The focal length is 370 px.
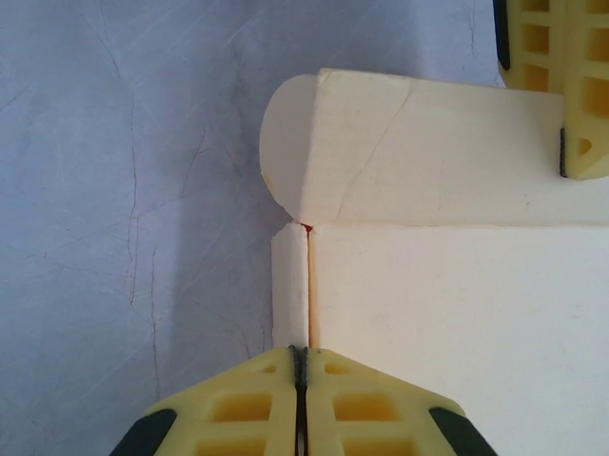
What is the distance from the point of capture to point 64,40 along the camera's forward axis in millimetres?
131

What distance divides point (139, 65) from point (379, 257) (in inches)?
4.37

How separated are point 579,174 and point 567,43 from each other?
0.115 feet

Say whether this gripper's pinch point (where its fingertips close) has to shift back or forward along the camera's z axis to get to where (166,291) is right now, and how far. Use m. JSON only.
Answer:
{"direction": "forward", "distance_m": 0.034}

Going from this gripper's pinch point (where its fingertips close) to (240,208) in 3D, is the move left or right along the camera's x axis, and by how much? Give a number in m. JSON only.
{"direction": "left", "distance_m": 0.022}

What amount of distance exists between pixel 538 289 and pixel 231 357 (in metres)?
0.10

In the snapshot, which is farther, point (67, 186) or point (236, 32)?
point (236, 32)

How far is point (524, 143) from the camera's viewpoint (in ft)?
0.34

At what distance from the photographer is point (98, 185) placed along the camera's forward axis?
0.417 feet

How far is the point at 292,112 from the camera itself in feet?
0.34

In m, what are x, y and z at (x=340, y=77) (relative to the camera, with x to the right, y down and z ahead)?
(0.010, -0.037, 0.090)

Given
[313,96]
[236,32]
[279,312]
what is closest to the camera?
[313,96]

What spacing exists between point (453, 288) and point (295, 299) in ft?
0.16

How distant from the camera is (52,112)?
127 millimetres

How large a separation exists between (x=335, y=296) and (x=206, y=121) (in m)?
0.08

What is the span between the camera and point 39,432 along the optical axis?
4.44 inches

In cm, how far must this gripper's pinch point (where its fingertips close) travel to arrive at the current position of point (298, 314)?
1.4

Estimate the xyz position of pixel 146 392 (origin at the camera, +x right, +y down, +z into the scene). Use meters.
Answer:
(-0.050, 0.054, 0.121)

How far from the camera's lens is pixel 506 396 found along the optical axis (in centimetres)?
11.1

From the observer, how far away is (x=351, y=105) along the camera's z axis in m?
0.09

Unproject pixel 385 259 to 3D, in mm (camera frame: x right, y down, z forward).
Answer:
(24, 9, 105)

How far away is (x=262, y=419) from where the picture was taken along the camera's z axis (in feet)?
0.23

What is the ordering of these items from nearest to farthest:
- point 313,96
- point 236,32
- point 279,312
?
point 313,96 → point 279,312 → point 236,32

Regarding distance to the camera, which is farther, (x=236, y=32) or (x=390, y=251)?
(x=236, y=32)

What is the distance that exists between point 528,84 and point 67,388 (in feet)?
0.56

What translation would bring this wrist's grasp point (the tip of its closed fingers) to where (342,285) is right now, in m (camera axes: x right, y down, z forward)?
(0.011, -0.020, 0.008)

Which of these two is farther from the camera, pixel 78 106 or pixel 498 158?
pixel 78 106
